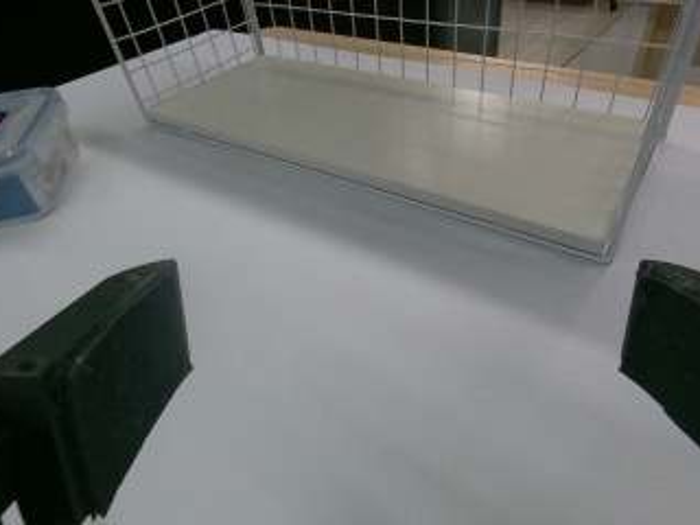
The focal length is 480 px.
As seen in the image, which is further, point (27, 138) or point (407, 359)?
point (27, 138)

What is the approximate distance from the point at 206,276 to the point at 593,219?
0.713ft

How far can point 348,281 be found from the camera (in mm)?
257

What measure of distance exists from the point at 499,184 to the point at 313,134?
15.1cm

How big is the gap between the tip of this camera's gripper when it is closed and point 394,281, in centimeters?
14.1

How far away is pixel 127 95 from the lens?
507mm

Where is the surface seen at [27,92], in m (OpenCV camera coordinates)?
(-0.250, -0.132, 0.382)

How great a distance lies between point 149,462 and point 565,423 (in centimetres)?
16.5

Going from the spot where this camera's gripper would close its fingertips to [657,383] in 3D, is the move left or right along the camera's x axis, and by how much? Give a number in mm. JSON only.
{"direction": "right", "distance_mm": 38}

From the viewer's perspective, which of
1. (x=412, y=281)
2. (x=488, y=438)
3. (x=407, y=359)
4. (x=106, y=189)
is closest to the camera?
(x=488, y=438)

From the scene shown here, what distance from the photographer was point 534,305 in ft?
0.74

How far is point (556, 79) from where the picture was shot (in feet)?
1.37

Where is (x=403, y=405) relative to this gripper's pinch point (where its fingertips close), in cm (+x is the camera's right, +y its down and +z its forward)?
(0.7, 5.3, 8.5)

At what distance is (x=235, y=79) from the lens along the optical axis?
47.3 centimetres

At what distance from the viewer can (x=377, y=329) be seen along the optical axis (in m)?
0.23

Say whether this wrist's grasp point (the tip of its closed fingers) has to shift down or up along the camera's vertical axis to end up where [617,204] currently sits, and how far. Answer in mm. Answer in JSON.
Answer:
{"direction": "up", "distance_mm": 39}

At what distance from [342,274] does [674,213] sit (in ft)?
0.65

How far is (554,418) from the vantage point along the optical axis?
18.2cm

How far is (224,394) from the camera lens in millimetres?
212

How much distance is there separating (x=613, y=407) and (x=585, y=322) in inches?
1.78

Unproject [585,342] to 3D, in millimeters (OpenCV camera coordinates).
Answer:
(105, 36, 207)

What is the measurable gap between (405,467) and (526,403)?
0.182ft

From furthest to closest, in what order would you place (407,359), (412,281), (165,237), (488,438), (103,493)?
1. (165,237)
2. (412,281)
3. (407,359)
4. (488,438)
5. (103,493)

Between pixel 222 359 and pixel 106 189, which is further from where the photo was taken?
pixel 106 189

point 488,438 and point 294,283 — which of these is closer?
point 488,438

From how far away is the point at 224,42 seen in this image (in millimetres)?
600

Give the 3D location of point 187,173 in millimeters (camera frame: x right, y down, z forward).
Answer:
(-123, -67, 369)
